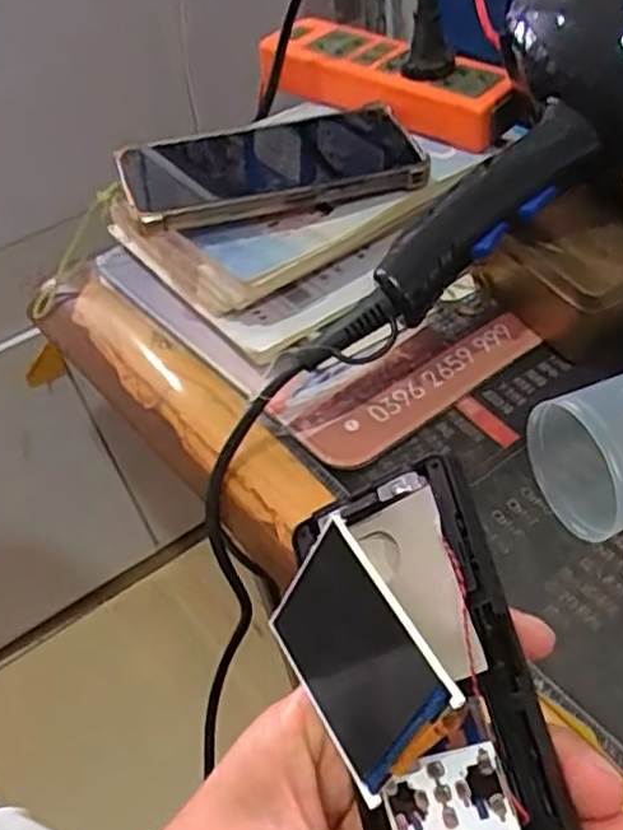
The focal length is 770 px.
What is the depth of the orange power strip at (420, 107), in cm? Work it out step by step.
Edges: (286, 50), (518, 115)
Real size ≈ 15.5 cm
Size in the image = √((518 - 286)² + (115 - 50)²) = 241 px
Depth = focal length × real size / size in the image = 770 × 15.5 / 241 = 49.5 cm
